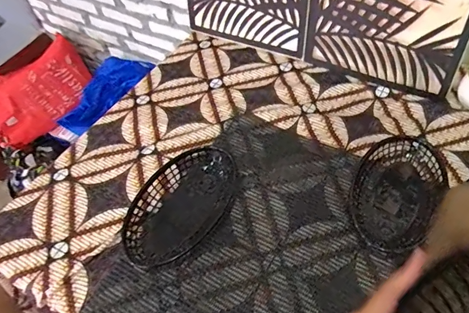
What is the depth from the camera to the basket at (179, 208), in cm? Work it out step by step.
Opposite edges: (230, 154), (127, 258)
Actual size across the view ~ 22.7 cm
Size in pixels = sqrt((230 - 127)**2 + (258 - 154)**2) = 146 px
Focal length ~ 380 px
Depth = focal length * actual size / size in pixels = 380 * 22.7 / 146 = 59.1 cm
